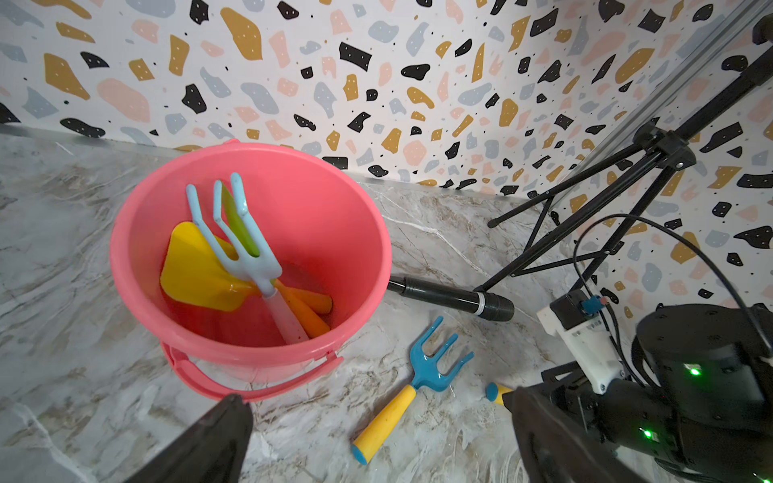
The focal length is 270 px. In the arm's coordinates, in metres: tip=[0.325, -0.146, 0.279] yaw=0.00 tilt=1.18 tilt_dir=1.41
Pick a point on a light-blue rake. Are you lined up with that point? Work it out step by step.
Light-blue rake: pixel (259, 267)
Going straight down, the gripper lands at: (296, 459)
Gap right in the picture ≈ -0.074 m
Gap up in the picture ≈ 0.135 m
Picture right, in the arm's axes = (cos(yaw), sin(yaw)) = (cos(0.00), sin(0.00)) = (1.000, 0.000)
Picture up, in the arm's axes = (-sin(yaw), cos(yaw)) = (0.000, 1.000)
Move = gap right * picture right + gap up * picture up = -0.074 * (1.000, 0.000) + 0.135 * (0.000, 1.000) = (-0.074, 0.135) m
Goal = tip + move = (0.325, -0.146) + (-0.074, 0.135) = (0.251, -0.011) m
Distance to move = sqrt((-0.074)^2 + 0.135^2) = 0.154 m
Lined up (within 0.02 m)? 0.154 >= 0.02, so no
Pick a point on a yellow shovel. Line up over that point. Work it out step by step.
Yellow shovel: pixel (193, 272)
Going straight down, the gripper lands at: (296, 459)
Gap right in the picture ≈ -0.129 m
Gap up in the picture ≈ 0.123 m
Picture right, in the arm's axes = (cos(yaw), sin(yaw)) = (cos(0.00), sin(0.00)) = (1.000, 0.000)
Picture up, in the arm's axes = (-sin(yaw), cos(yaw)) = (0.000, 1.000)
Move = gap right * picture right + gap up * picture up = -0.129 * (1.000, 0.000) + 0.123 * (0.000, 1.000) = (-0.129, 0.123) m
Goal = tip + move = (0.325, -0.146) + (-0.129, 0.123) = (0.196, -0.023) m
Distance to move = sqrt((-0.129)^2 + 0.123^2) = 0.178 m
Lined up before the move (within 0.02 m)? 0.178 >= 0.02, so no
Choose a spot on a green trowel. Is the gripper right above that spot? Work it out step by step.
Green trowel: pixel (240, 226)
Going straight down, the gripper lands at: (296, 459)
Gap right in the picture ≈ -0.096 m
Gap up in the picture ≈ 0.152 m
Picture right, in the arm's axes = (cos(yaw), sin(yaw)) = (cos(0.00), sin(0.00)) = (1.000, 0.000)
Picture up, in the arm's axes = (-sin(yaw), cos(yaw)) = (0.000, 1.000)
Move = gap right * picture right + gap up * picture up = -0.096 * (1.000, 0.000) + 0.152 * (0.000, 1.000) = (-0.096, 0.152) m
Goal = tip + move = (0.325, -0.146) + (-0.096, 0.152) = (0.229, 0.006) m
Distance to move = sqrt((-0.096)^2 + 0.152^2) = 0.180 m
Lined up (within 0.02 m)? 0.180 >= 0.02, so no
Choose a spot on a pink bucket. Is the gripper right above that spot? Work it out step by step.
Pink bucket: pixel (376, 233)
Going straight down, the gripper lands at: (296, 459)
Gap right in the picture ≈ 0.028 m
Gap up in the picture ≈ 0.161 m
Picture right, in the arm's axes = (cos(yaw), sin(yaw)) = (cos(0.00), sin(0.00)) = (1.000, 0.000)
Picture up, in the arm's axes = (-sin(yaw), cos(yaw)) = (0.000, 1.000)
Move = gap right * picture right + gap up * picture up = 0.028 * (1.000, 0.000) + 0.161 * (0.000, 1.000) = (0.028, 0.161) m
Goal = tip + move = (0.325, -0.146) + (0.028, 0.161) = (0.353, 0.015) m
Distance to move = sqrt(0.028^2 + 0.161^2) = 0.163 m
Lined up (within 0.02 m)? 0.163 >= 0.02, so no
